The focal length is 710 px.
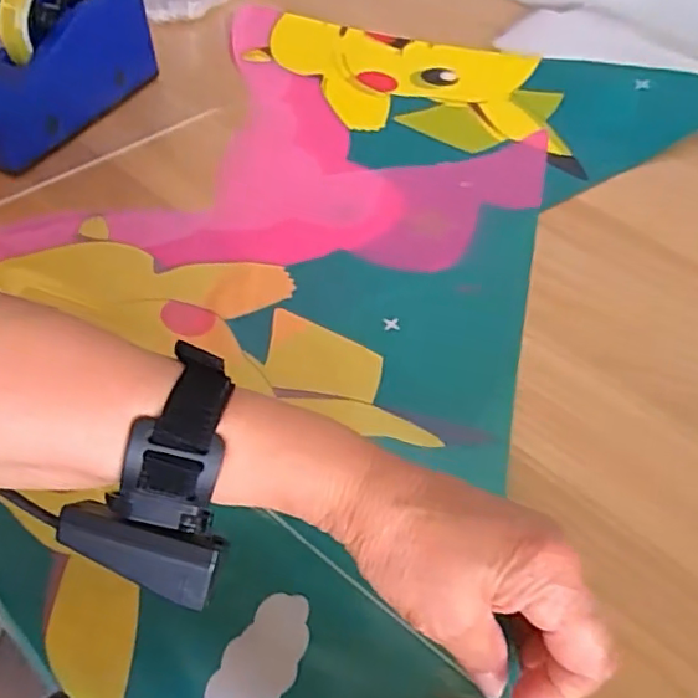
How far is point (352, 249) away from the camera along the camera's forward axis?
572mm

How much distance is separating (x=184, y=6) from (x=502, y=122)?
0.39m

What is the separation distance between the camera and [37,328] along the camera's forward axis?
0.26 meters

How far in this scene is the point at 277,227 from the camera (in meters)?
0.58

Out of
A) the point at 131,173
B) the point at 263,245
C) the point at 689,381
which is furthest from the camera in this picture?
the point at 131,173

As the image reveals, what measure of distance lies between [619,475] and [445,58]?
0.50m

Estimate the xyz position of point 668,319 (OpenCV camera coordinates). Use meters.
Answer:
(0.230, -0.020, 0.537)

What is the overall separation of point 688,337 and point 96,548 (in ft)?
1.42

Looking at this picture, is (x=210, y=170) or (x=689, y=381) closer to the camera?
(x=689, y=381)

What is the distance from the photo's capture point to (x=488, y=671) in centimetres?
28.9

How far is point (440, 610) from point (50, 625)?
0.23m

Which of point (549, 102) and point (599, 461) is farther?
point (549, 102)

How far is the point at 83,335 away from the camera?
26.5 centimetres

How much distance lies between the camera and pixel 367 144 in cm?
66.8

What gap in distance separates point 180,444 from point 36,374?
0.190 ft

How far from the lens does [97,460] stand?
0.846 feet

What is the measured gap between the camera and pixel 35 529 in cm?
40.1

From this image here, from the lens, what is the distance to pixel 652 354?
1.687 feet

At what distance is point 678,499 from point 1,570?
0.40 m

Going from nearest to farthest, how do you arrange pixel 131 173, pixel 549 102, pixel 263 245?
1. pixel 263 245
2. pixel 131 173
3. pixel 549 102

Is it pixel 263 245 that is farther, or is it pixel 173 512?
pixel 263 245

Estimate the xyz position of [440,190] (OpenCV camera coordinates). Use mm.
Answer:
(77, -136, 628)

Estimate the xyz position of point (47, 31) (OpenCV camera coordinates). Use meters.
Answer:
(-0.267, -0.280, 0.617)
